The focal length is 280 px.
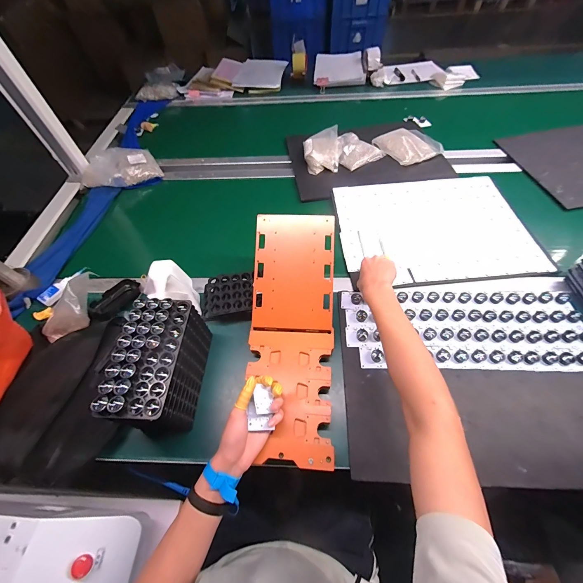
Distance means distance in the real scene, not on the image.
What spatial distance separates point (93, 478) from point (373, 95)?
1.607 meters

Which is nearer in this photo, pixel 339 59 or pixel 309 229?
pixel 309 229

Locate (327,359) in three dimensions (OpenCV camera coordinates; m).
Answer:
(0.074, 0.138, 0.563)

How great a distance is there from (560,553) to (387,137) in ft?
4.253

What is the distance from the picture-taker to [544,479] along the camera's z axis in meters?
0.429

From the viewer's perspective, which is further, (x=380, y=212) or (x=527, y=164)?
(x=527, y=164)

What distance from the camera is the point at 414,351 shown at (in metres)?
0.406

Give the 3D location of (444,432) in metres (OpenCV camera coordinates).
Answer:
(0.174, 0.160, 0.315)

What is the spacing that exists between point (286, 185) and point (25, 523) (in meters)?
0.908

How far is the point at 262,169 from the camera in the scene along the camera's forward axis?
91.4 cm

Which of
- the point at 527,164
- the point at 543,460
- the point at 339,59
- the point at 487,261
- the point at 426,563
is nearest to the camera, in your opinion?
the point at 426,563

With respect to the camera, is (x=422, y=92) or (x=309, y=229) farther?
(x=422, y=92)

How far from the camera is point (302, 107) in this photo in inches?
46.91

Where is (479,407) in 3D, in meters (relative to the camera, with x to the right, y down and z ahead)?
(0.334, 0.207, 0.494)

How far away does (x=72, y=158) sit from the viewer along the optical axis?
3.025 ft

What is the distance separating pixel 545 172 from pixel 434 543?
40.64 inches

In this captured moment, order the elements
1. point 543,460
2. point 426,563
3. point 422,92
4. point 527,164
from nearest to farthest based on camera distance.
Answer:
point 426,563
point 543,460
point 527,164
point 422,92

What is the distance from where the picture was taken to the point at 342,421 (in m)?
0.504

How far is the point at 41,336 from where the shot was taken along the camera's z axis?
578 millimetres

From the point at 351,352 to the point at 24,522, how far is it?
0.627 metres

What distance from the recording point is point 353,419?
50.1 centimetres

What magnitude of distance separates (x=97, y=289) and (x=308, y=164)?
2.252 feet

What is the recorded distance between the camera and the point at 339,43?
6.548 ft
